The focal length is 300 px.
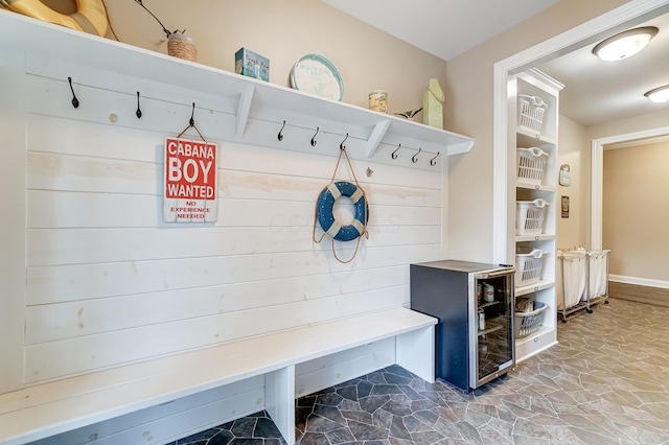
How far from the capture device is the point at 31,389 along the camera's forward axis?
1166 mm

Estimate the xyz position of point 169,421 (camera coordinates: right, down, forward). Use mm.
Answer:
(-816, 988, 1469)

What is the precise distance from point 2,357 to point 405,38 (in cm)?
287

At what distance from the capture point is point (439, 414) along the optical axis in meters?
1.68

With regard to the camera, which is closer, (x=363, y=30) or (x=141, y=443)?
(x=141, y=443)

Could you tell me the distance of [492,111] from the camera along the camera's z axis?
220cm

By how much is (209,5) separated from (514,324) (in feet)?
9.28

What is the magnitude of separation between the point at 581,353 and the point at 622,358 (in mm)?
262

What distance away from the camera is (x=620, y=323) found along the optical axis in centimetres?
321

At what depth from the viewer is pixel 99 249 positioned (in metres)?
1.30

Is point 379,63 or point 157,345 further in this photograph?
point 379,63

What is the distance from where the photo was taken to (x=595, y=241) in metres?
4.24

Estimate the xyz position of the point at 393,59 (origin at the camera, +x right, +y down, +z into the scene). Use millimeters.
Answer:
(448, -1240, 2244)

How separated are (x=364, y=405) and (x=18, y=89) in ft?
7.32

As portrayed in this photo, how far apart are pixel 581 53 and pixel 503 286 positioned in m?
2.09

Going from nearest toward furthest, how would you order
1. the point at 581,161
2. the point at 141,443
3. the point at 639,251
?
1. the point at 141,443
2. the point at 581,161
3. the point at 639,251

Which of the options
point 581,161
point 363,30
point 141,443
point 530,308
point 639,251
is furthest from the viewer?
point 639,251

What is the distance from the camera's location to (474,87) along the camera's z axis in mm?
2350

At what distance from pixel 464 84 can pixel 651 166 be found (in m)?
5.01

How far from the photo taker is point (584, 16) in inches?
68.6

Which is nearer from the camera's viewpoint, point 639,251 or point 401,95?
point 401,95

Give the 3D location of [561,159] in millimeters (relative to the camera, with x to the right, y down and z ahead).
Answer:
(2934, -816, 3822)

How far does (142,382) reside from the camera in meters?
1.22
